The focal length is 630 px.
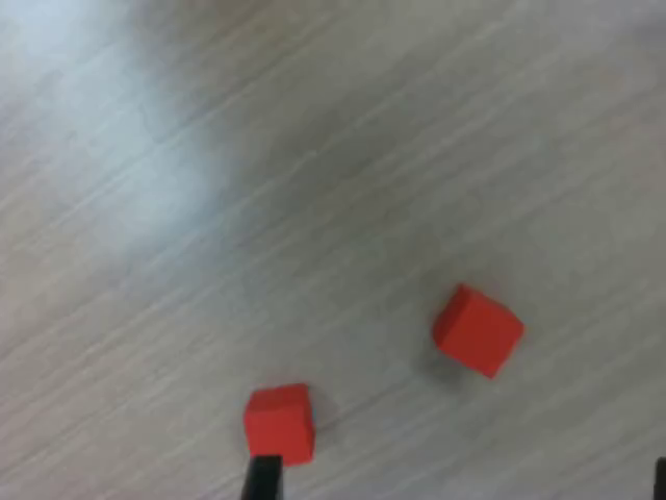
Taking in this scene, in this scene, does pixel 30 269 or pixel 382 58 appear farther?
pixel 30 269

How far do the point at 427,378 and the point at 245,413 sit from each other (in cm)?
8.2

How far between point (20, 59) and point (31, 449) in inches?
6.92

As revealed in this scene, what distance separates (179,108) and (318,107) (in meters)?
0.059

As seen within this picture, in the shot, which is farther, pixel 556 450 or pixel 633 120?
pixel 556 450

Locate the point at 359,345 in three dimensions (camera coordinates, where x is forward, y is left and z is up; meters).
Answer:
(0.283, -0.012, -0.042)

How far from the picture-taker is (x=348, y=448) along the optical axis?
29.2 centimetres

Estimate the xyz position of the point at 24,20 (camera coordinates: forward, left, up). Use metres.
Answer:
(0.266, 0.127, 0.096)

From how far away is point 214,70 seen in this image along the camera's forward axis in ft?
0.871

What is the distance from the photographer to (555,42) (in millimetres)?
257

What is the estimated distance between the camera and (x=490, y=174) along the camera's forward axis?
268 mm

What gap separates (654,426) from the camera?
28.3cm

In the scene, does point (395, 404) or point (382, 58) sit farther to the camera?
point (395, 404)

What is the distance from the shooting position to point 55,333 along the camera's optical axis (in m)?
0.290

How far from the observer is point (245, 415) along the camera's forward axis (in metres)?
0.265

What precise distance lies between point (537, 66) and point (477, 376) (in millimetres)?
134

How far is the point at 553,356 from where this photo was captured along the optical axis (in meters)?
0.280

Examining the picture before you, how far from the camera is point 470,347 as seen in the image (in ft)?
0.834

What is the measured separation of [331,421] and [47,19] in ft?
0.691

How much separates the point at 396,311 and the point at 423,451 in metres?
0.066

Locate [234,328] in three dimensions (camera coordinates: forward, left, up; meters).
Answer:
(0.285, 0.044, -0.034)
